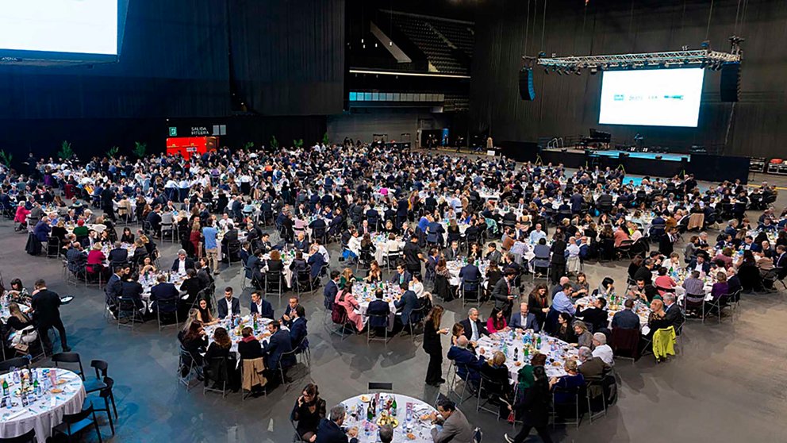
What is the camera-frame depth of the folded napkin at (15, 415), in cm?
658.2
